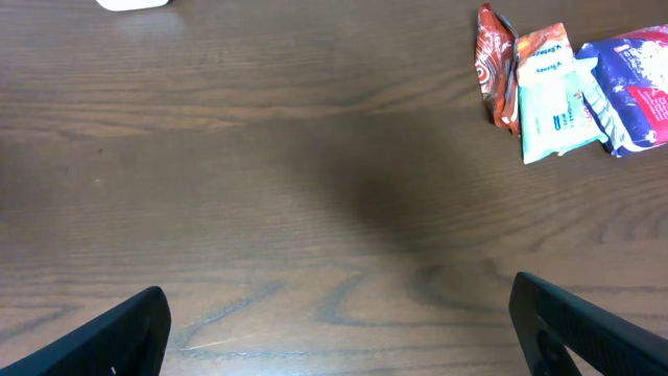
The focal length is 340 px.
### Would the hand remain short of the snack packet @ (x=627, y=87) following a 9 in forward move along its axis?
yes

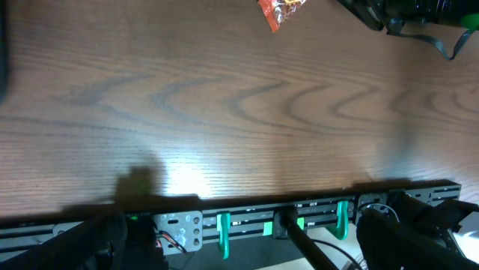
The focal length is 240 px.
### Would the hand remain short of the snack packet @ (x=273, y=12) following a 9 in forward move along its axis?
yes

